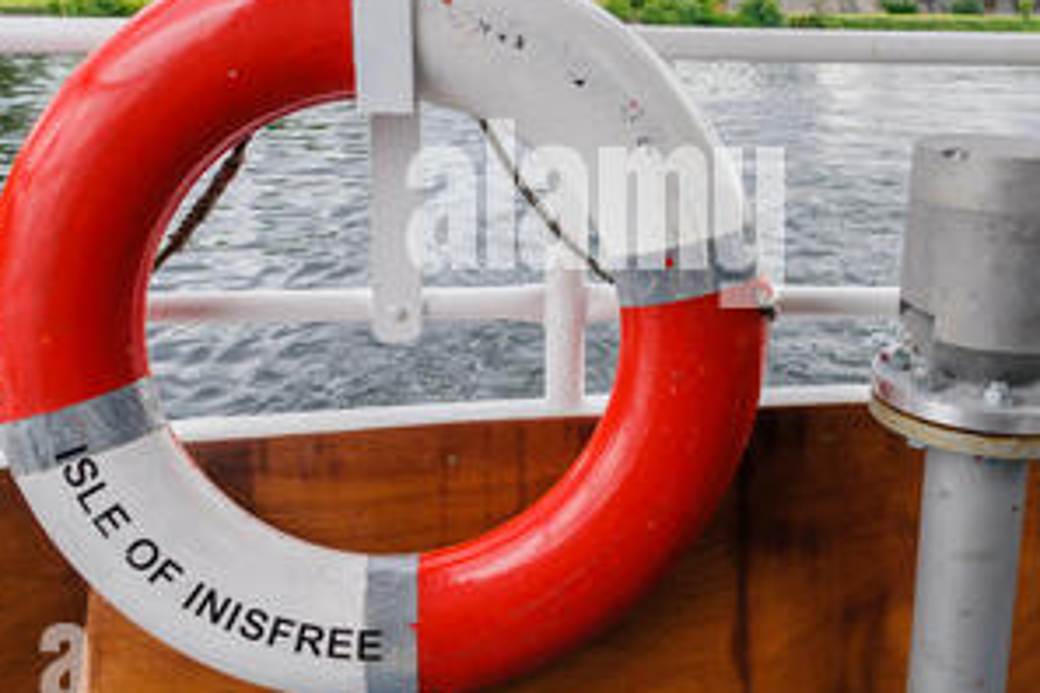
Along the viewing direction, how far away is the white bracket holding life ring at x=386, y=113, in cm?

About 133.6 cm.

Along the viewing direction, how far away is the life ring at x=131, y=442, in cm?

About 132.3 cm.

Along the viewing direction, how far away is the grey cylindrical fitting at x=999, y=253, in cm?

About 119.9 cm.

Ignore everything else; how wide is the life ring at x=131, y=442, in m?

About 0.764 m.

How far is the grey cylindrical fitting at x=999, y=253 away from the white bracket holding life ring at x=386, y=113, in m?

About 0.614 m.

